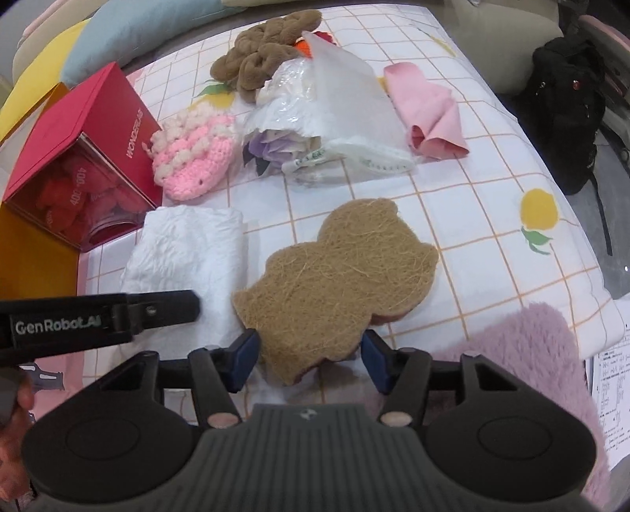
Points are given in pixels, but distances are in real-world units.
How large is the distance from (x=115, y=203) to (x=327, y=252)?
18.8 centimetres

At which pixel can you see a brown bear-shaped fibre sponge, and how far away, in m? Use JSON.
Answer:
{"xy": [339, 272], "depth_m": 0.144}

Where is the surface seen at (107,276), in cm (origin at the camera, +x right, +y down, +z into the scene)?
(-19.1, 1.0, 22.8)

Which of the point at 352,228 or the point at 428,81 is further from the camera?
the point at 428,81

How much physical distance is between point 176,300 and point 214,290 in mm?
33

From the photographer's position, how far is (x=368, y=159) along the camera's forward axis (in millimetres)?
203

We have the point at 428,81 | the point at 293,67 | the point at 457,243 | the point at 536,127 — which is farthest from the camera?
the point at 536,127

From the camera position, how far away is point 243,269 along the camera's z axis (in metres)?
0.19

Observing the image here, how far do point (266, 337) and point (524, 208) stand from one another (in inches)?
8.59

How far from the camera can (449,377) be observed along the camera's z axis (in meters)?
0.08

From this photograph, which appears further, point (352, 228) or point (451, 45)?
point (451, 45)

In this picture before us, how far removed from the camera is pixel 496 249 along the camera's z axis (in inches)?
7.30

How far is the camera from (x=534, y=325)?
0.14 meters

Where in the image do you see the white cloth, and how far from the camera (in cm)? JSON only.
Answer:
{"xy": [189, 248], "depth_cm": 17.6}

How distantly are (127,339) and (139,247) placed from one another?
78mm

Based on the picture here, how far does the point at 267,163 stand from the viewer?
22.5 cm

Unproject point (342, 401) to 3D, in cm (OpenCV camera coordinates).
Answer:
(1.9, 8.4, 16.8)

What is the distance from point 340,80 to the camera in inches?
8.11

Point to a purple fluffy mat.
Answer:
[532,347]

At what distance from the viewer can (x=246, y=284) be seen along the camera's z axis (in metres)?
0.20
